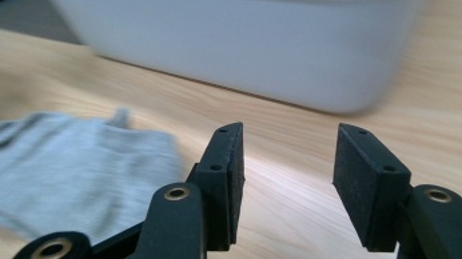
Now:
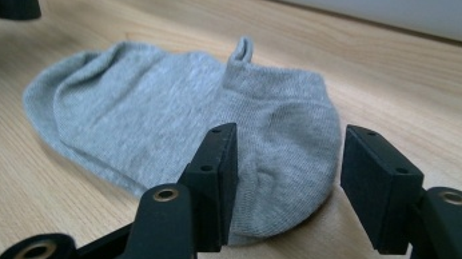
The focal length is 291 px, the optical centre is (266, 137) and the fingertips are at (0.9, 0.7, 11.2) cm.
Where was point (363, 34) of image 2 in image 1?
[228, 99]
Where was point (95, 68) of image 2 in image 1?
[7, 134]
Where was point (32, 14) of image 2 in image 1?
out of view
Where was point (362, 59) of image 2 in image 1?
[222, 118]
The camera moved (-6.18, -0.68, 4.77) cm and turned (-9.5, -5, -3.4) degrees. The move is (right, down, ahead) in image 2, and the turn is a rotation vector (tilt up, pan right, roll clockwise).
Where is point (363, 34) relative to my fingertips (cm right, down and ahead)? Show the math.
Match in image 1: (228, 99)
Lens distortion: small
Corrected for the turn = (228, 99) rotated by (9.5, 5, 3.4) degrees = (257, 47)
Shift in x = 257 − 363 = -106 px
Pixels from centre = 257 − 266 = -9 px
Depth = (focal length × move right − pixels from centre × move ahead) ÷ shift = (291 × (-6.18) − (-9) × 4.77) ÷ (-106) = (-1798.38 − (-42.93)) ÷ (-106) = -1755.45 ÷ (-106) = 16.6 cm
Right of the camera = (x − centre x) × depth ÷ focal length = (363 − 266) × 16.6 ÷ 291 = 5.5 cm
Down from the camera = (y − centre y) × depth ÷ focal length = (34 − 137) × 16.6 ÷ 291 = -5.9 cm
From the fingertips = (right, down, depth) − fingertips = (5.5, -5.9, 16.6) − (0.9, 0.7, 11.2) = (4.6, -6.6, 5.4) cm
Between the fingers? no
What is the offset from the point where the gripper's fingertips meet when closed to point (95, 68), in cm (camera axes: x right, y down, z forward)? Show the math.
Match in image 1: (7, 134)
Lens distortion: small
Corrected for the turn = (7, 134) rotated by (9.5, 5, 3.4) degrees = (47, 73)
Shift in x = 47 − 95 = -48 px
Pixels from centre = 47 − 266 = -219 px
Depth = (focal length × move right − pixels from centre × move ahead) ÷ shift = (291 × (-6.18) − (-219) × 4.77) ÷ (-48) = (-1798.38 − (-1044.63)) ÷ (-48) = -753.75 ÷ (-48) = 15.7 cm
Right of the camera = (x − centre x) × depth ÷ focal length = (95 − 266) × 15.7 ÷ 291 = -9.2 cm
Down from the camera = (y − centre y) × depth ÷ focal length = (68 − 137) × 15.7 ÷ 291 = -3.7 cm
From the fingertips = (right, down, depth) − fingertips = (-9.2, -3.7, 15.7) − (0.9, 0.7, 11.2) = (-10.1, -4.4, 4.5) cm
Between the fingers? no
